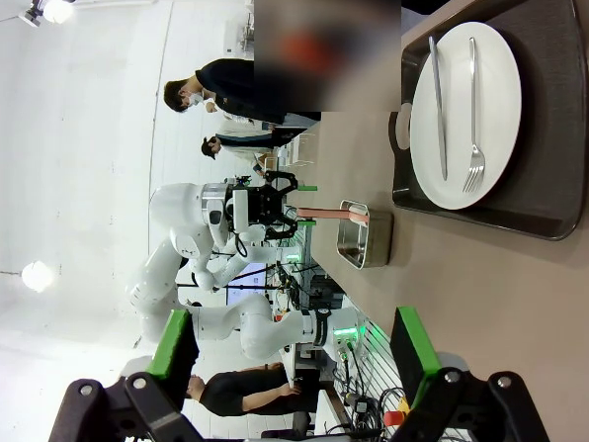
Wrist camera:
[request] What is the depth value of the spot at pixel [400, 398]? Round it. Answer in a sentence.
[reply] The z-distance from the camera to the spot at pixel [400, 398] is 83 centimeters.
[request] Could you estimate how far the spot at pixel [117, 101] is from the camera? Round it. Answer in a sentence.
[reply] The depth of the spot at pixel [117, 101] is 395 centimeters.
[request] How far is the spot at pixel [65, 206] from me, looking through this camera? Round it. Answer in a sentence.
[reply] From the viewpoint of this photo, the spot at pixel [65, 206] is 394 centimeters away.
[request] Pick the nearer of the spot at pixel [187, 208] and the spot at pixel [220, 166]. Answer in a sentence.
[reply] Of the spot at pixel [187, 208] and the spot at pixel [220, 166], nearest the camera position is the spot at pixel [187, 208].
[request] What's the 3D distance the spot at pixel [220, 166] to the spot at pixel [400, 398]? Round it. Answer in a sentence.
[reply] The actual distance between the spot at pixel [220, 166] and the spot at pixel [400, 398] is close to 387 centimeters.
